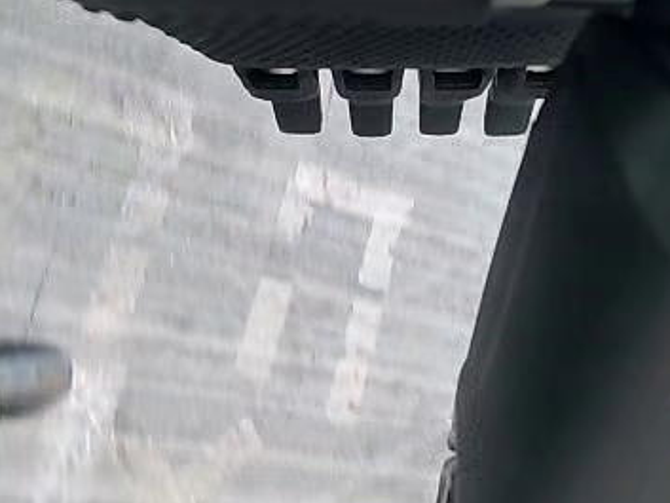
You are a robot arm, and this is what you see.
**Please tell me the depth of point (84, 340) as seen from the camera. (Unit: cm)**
57.4 cm

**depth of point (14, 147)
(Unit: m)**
0.560 m

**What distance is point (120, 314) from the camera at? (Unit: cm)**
58.9 cm

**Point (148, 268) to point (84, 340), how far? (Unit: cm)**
9.0 cm

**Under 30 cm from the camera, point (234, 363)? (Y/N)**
N

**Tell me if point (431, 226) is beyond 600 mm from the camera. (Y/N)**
Y

